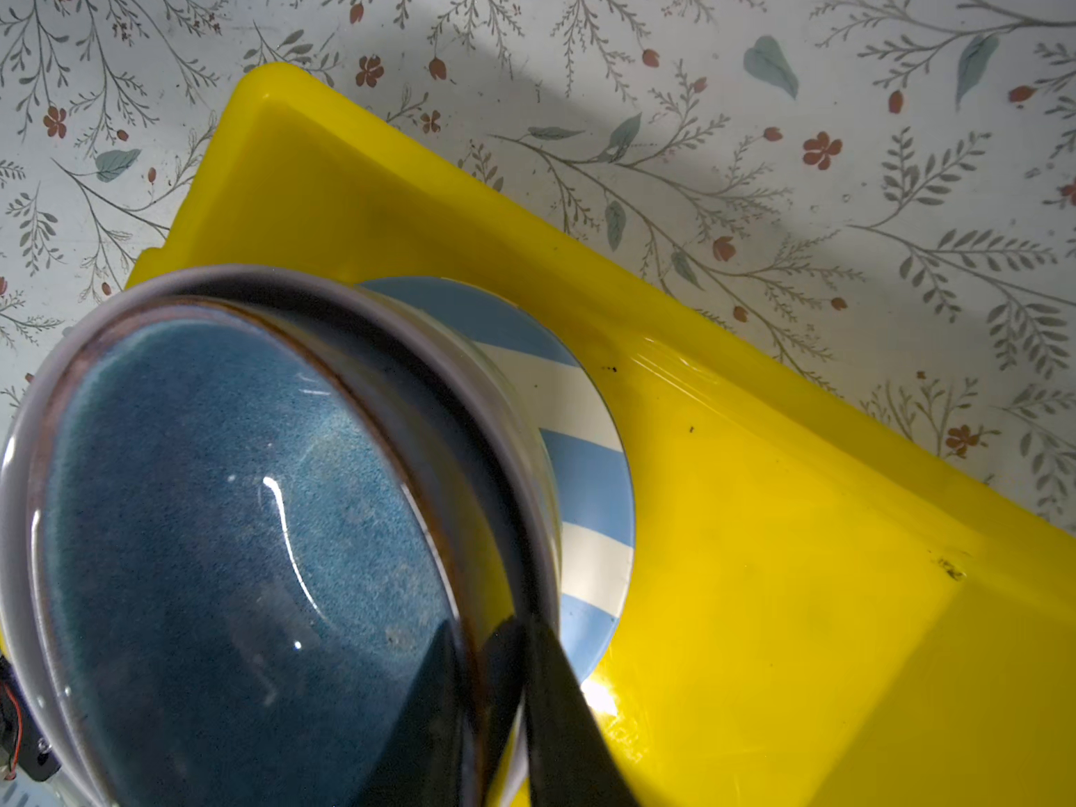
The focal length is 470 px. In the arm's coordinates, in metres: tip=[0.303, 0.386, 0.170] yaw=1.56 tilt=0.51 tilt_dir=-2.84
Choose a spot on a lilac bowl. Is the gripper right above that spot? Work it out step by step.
Lilac bowl: pixel (7, 536)
Going straight down, the gripper lands at: (490, 646)
Error right in the image ≈ -0.129 m
Error up in the image ≈ 0.013 m
Image right, in the arm's axes = (cos(yaw), sin(yaw)) = (cos(1.56), sin(1.56)) = (0.011, 1.000)
Image up, in the arm's axes = (-sin(yaw), cos(yaw)) = (-1.000, 0.011)
Move = error right × image right + error up × image up = -0.129 × (0.011, 1.000) + 0.013 × (-1.000, 0.011) = (-0.014, -0.129) m
New position = tip + move = (0.303, 0.386) + (-0.014, -0.129) = (0.289, 0.257) m
Length of the move = √((-0.014)² + (-0.129)²) = 0.130 m
Lined up (within 0.02 m)? 0.130 ≥ 0.02, so no
